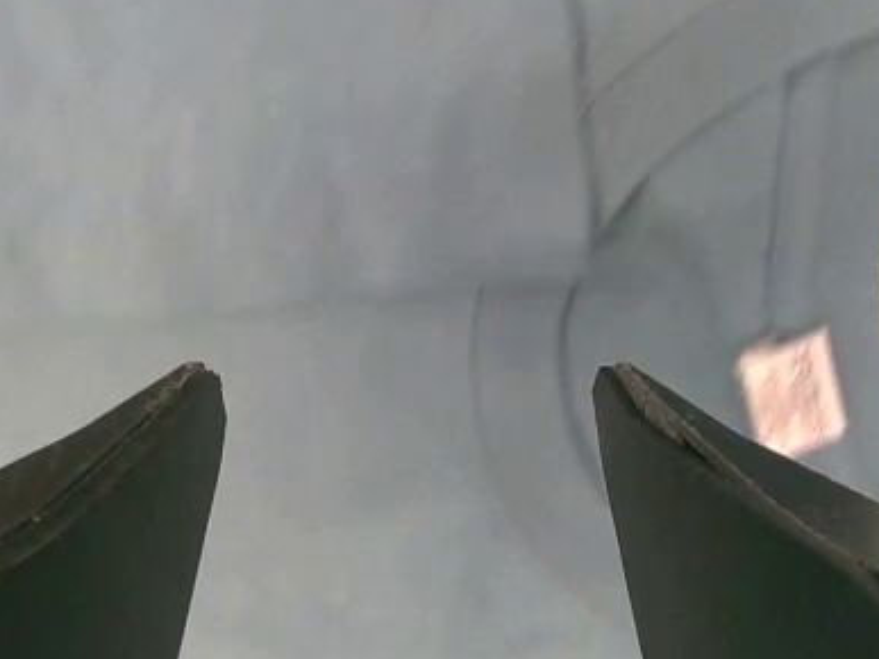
the white label located at x=791, y=382 how wide
I need it in centimeters. Number only. Answer: 2.1
How much distance separates the camera from the white label located at x=791, y=382 (centimeters)? Number only. Answer: 20.9
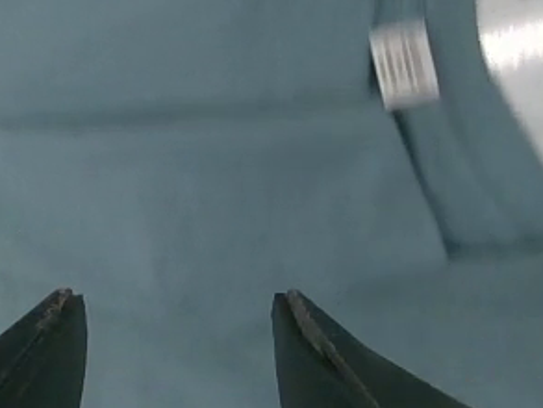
How much distance separates the camera from the cloth located at x=97, y=84 (centimeters)? Number only. Answer: 32.6
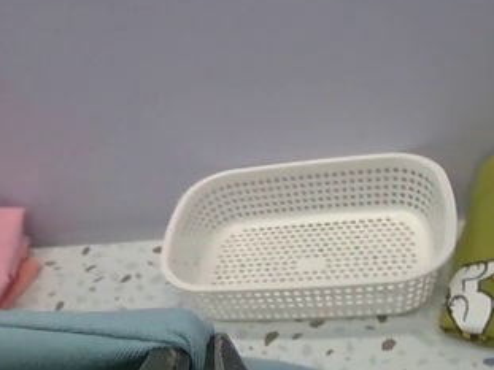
How much distance separates the camera from the basket located at x=340, y=237 (centimeters)? Number only. Answer: 85.8
